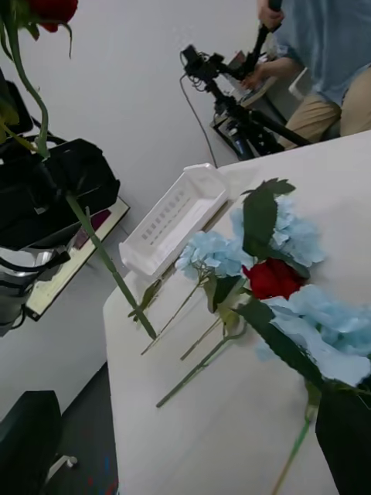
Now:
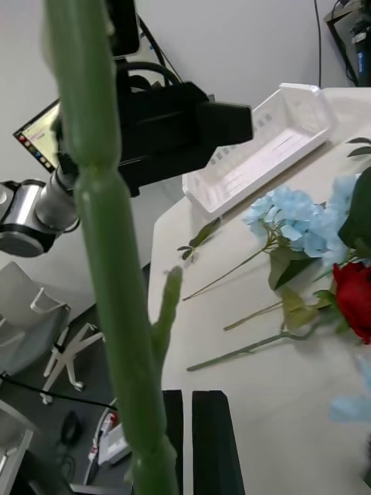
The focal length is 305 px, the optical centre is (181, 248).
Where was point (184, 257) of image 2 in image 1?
[135, 319]
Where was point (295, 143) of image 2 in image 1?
[206, 207]
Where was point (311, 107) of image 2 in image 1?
[209, 178]
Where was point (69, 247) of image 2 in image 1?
[15, 366]
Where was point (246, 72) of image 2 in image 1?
[160, 170]
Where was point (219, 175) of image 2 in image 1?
[152, 247]
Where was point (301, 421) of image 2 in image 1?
[253, 393]
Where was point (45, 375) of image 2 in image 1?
out of view
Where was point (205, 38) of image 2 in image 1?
[119, 150]
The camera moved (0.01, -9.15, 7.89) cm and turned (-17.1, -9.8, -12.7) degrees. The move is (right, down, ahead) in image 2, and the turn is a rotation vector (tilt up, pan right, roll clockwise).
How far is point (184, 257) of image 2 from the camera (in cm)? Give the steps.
Same point in image 1: (135, 319)
Lens distortion: small
Corrected for the turn = (135, 319) rotated by (17.1, 9.8, 12.7) degrees = (184, 221)
Shift in y = 221 − 257 = -36 px
Pixels from centre = 221 − 248 = -27 px
Depth = (focal length × move down − pixels from centre × move ahead) / shift = (305 × (-9.15) − (-27) × 7.89) / (-36) = (-2790.75 − (-213.03)) / (-36) = -2577.72 / (-36) = 71.6 cm
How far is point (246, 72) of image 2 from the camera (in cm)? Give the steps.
Same point in image 1: (160, 170)
Lens distortion: small
Corrected for the turn = (160, 170) rotated by (17.1, 9.8, 12.7) degrees = (244, 64)
Shift in y = 64 − 72 = -8 px, too small to triangulate
Depth ≈ 224.3 cm
